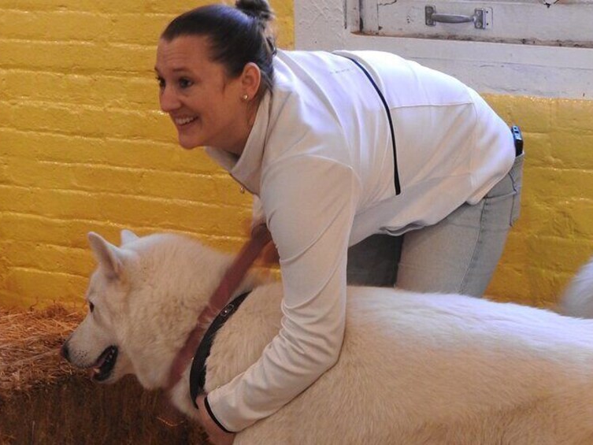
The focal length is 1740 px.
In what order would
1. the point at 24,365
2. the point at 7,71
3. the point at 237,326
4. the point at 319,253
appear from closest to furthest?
the point at 319,253 → the point at 237,326 → the point at 24,365 → the point at 7,71

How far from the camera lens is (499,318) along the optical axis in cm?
432

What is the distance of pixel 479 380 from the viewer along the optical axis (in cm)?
411

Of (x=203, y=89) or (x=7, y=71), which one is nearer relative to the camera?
(x=203, y=89)

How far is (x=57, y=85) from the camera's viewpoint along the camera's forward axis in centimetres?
745

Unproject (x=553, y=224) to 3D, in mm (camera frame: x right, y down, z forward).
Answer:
(926, 9, 6253)

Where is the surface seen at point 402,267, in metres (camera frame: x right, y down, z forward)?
(0.30, 0.13, 4.96)

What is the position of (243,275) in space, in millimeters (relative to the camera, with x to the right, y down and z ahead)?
(-150, 150, 4924)

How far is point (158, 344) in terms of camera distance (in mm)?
4884

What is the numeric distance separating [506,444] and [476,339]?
0.98 feet

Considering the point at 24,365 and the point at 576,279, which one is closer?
the point at 576,279

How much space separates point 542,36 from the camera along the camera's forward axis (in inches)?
239

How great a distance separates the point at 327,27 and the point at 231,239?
3.73 ft

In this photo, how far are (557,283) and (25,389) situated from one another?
1.95 m

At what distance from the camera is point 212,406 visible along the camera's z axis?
14.6ft

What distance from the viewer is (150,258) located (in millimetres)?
4954

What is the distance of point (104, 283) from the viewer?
4.98 m

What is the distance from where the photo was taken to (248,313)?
4.71m

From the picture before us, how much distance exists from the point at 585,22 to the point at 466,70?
19.0 inches

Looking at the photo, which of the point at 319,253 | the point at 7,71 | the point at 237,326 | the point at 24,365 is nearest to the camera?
the point at 319,253

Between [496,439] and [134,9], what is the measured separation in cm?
345

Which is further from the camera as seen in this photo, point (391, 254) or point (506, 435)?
point (391, 254)

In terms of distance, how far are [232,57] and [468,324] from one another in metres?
0.89
